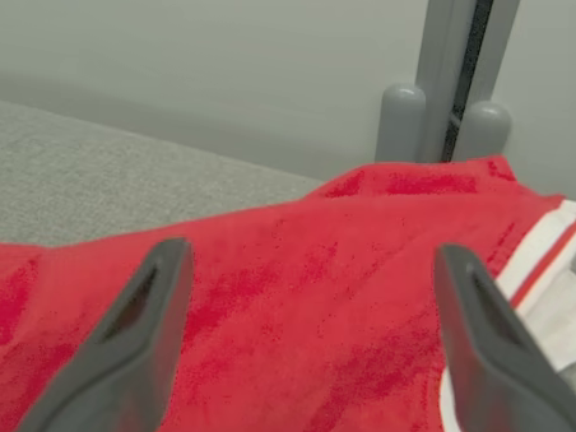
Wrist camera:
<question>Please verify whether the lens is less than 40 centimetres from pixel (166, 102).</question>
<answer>no</answer>
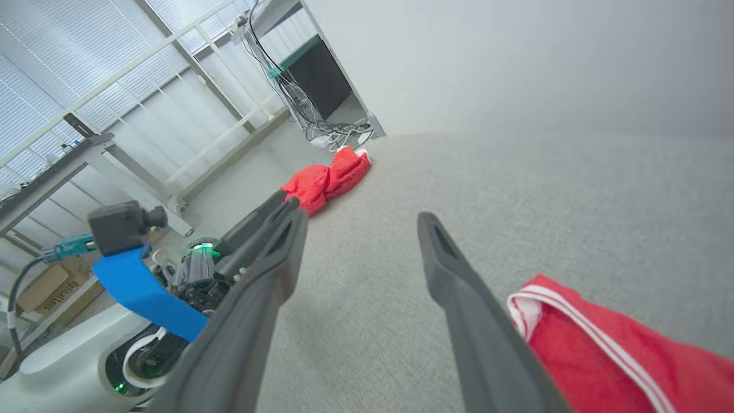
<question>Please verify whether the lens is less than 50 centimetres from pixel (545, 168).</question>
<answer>yes</answer>
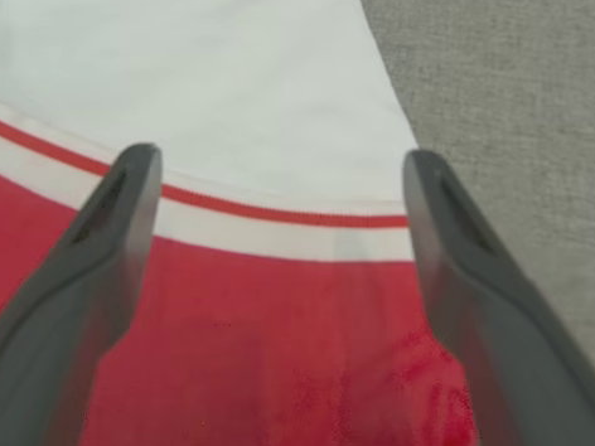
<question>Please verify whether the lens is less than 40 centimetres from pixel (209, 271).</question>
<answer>yes</answer>
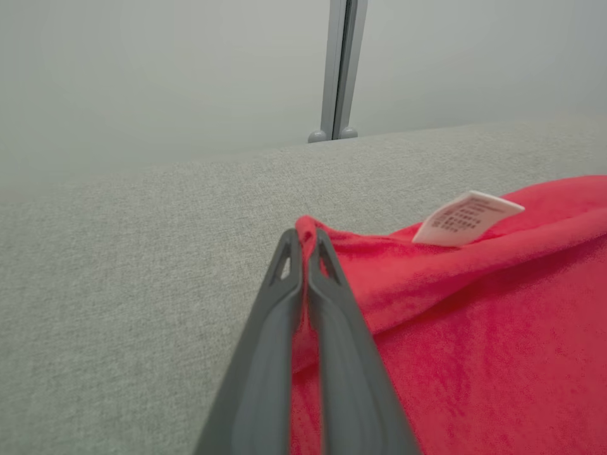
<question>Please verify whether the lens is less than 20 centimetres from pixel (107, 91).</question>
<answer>no</answer>
